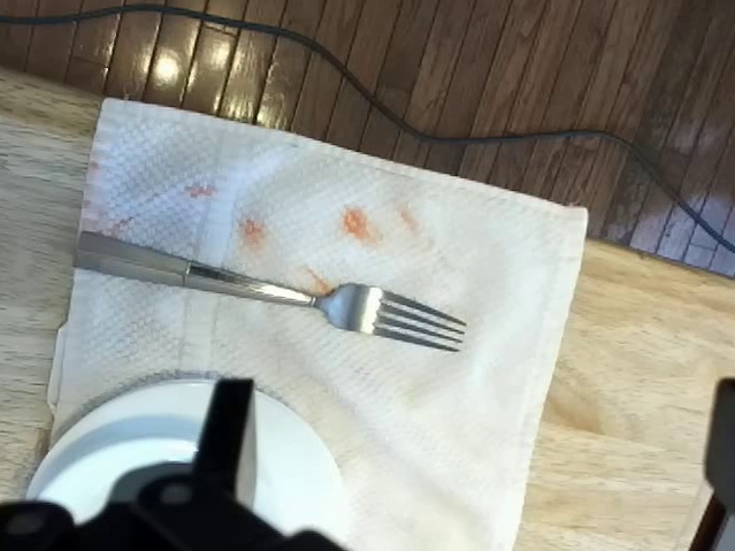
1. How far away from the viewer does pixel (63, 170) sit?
I'd estimate 41.3 centimetres.
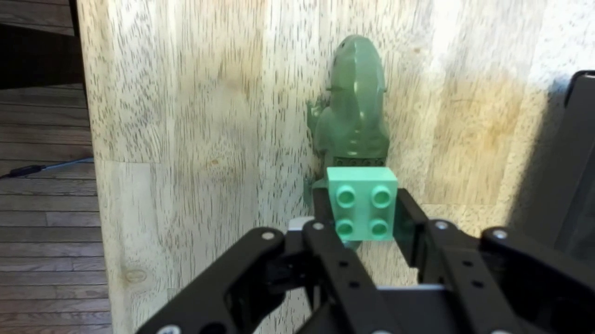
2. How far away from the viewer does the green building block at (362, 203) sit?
I'd estimate 15.9 centimetres.
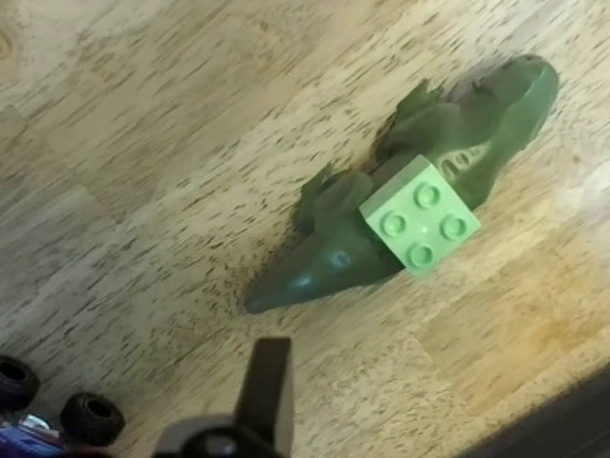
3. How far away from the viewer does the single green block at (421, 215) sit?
I'd estimate 28.6 centimetres.
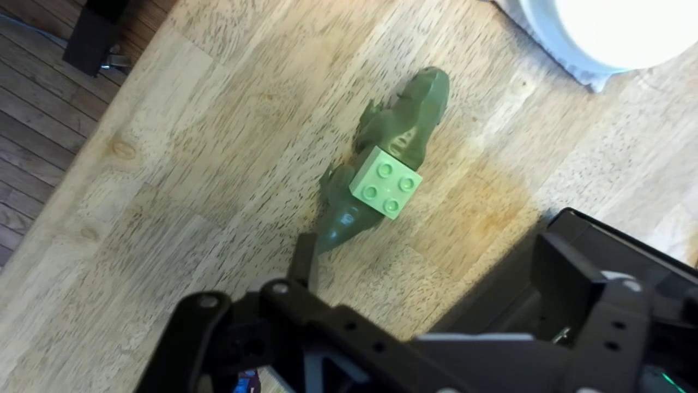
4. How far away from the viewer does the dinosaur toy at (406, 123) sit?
I'd estimate 25.0 centimetres.
